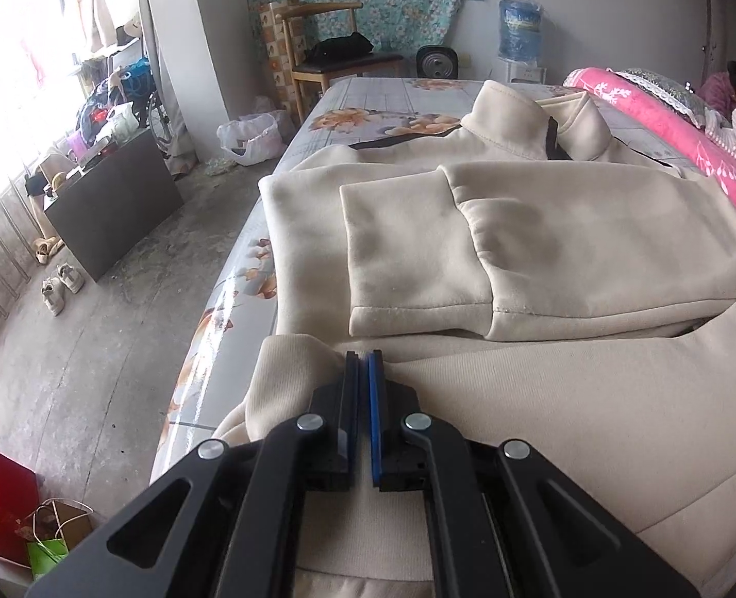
Depth of the floor at [104, 347] from the viewer? (in meters)
Answer:
Its depth is about 0.758 meters.
quick q: the chair at [362, 62] under 2 meters from the cam?
Answer:
Yep
What is the distance between the camera and the low cabinet at [114, 208]? (in meters)
Answer:
0.921 meters or so.
Along the optical axis, what's the offset from the jacket at [542, 244] to the bed at [392, 94]? (in meters)
Answer:
Roughly 0.262 meters farther from the camera.
Range to the spot at pixel [148, 188]? (in meters)
Answer:
Around 1.023 meters.
The spot at pixel [139, 377] or the spot at pixel [249, 128]: which one is nearer the camera?
Answer:
It's the spot at pixel [139, 377].
How far apart are the low cabinet at [114, 208] and the chair at [362, 62] in real space, point to point? (in meters)
Answer:
It's about 1.162 meters.
